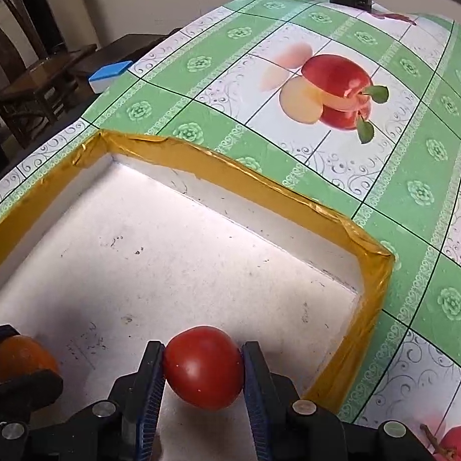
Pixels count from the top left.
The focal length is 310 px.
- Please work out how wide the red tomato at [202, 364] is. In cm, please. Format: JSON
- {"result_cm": 2.8}
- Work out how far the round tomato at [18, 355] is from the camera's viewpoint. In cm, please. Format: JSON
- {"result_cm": 12.5}
